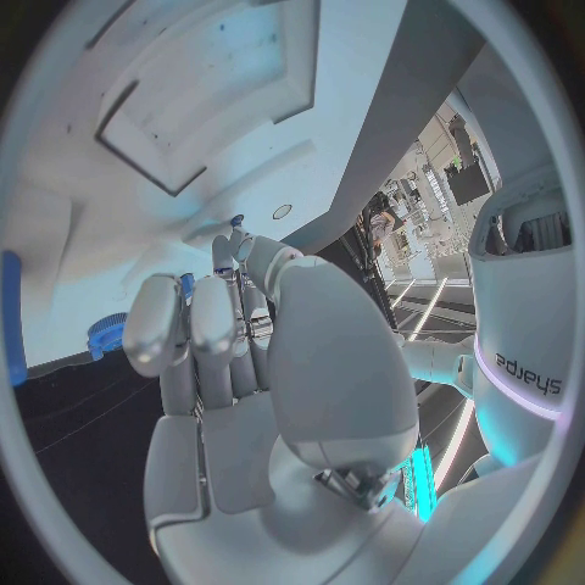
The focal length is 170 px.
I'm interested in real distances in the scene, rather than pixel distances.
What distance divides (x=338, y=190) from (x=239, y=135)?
0.646 feet

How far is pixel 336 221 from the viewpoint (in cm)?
38.2

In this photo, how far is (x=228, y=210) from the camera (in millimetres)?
114

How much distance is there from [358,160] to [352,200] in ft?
0.476

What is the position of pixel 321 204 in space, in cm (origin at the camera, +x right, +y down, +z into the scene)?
(4.9, -10.2, 22.2)

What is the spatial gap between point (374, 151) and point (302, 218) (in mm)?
123

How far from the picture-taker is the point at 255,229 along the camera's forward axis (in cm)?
16.8

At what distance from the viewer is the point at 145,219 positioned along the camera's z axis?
0.238 feet

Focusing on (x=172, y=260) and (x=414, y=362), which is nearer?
(x=172, y=260)

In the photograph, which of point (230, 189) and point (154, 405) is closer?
point (230, 189)

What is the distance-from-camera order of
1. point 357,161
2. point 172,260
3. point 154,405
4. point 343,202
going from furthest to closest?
point 154,405 > point 343,202 > point 357,161 > point 172,260

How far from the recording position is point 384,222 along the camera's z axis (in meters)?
2.448

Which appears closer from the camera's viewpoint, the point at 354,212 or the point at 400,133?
the point at 400,133

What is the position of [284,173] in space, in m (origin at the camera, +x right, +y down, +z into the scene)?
(-0.002, -0.073, 0.114)

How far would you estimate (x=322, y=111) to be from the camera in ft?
0.248

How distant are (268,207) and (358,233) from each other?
72.0 cm

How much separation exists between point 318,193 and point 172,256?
0.544 ft

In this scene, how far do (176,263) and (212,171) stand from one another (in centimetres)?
8.7

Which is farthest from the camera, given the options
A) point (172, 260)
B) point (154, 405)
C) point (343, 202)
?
point (154, 405)

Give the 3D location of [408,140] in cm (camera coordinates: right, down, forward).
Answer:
(17.6, -17.6, 16.0)

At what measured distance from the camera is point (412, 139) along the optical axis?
0.162 metres

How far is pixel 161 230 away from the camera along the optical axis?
3.47 inches

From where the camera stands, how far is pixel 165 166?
0.139 feet
